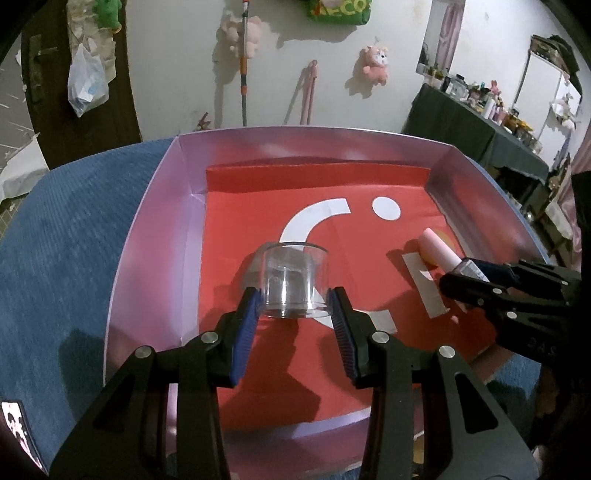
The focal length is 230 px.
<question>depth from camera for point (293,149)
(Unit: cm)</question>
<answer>20.0 centimeters</answer>
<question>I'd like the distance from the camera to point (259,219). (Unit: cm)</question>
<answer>19.9 centimeters</answer>
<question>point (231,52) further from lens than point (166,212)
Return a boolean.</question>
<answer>True</answer>
